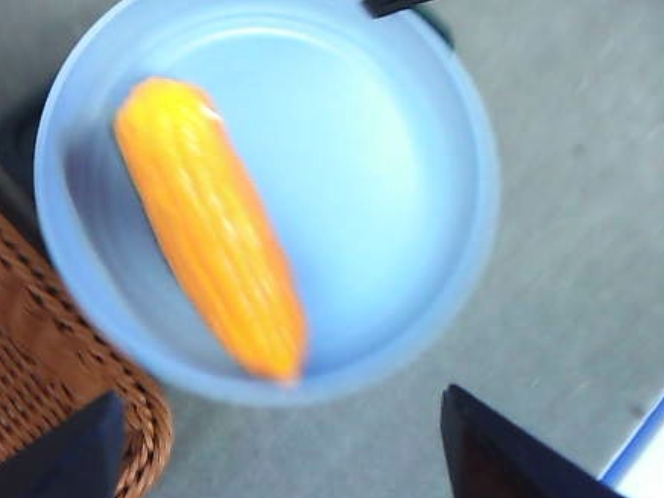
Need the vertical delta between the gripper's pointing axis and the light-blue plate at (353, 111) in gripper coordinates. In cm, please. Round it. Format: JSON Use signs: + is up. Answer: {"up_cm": 1}
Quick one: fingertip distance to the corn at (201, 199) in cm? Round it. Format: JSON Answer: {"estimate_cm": 17}
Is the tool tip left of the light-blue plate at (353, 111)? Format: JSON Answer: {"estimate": true}
